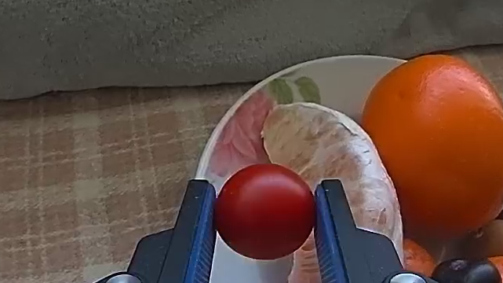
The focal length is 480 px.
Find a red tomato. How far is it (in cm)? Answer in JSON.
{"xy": [264, 211], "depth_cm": 11.1}
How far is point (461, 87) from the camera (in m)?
0.174
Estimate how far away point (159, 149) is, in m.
0.208
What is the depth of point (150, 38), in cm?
20.8
